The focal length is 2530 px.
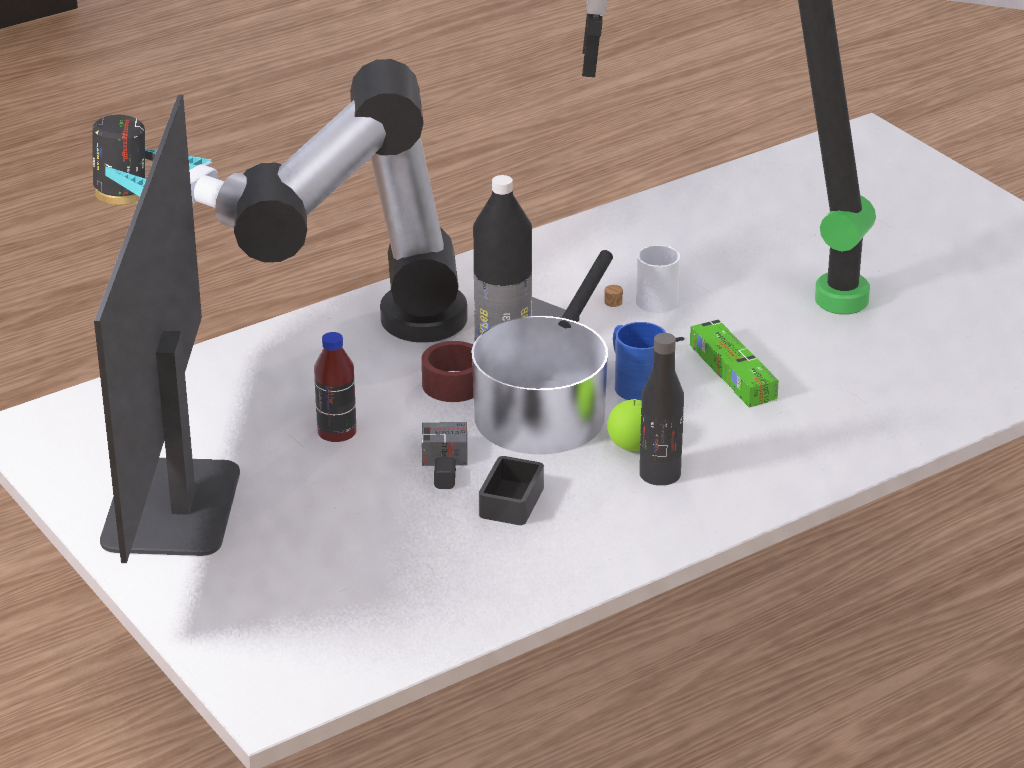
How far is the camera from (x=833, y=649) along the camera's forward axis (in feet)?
15.238

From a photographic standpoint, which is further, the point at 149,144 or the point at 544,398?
the point at 149,144

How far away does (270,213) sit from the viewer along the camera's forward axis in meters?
3.631

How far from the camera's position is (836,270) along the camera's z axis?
399.2cm

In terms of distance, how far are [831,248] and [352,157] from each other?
2.596ft

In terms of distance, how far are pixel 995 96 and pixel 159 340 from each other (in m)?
3.555

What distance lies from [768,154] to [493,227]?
2.857ft

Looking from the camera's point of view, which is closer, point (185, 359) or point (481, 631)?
point (481, 631)

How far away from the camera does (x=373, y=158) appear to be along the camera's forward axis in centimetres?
381.4

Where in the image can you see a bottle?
(335, 391)

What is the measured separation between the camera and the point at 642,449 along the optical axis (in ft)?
11.867

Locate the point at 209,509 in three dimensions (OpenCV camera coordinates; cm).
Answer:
(-42.6, 17.7, 357.0)

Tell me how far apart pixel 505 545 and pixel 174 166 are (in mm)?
697

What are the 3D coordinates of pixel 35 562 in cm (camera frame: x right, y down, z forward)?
(-91.5, 34.3, 486.9)

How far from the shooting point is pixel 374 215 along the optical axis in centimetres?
598.2

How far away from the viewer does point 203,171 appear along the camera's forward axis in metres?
3.750

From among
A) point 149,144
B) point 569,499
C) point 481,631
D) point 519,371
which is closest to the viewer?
point 481,631

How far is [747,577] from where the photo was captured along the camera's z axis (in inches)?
189.90

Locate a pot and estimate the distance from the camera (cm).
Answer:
(542, 366), 384.1 cm
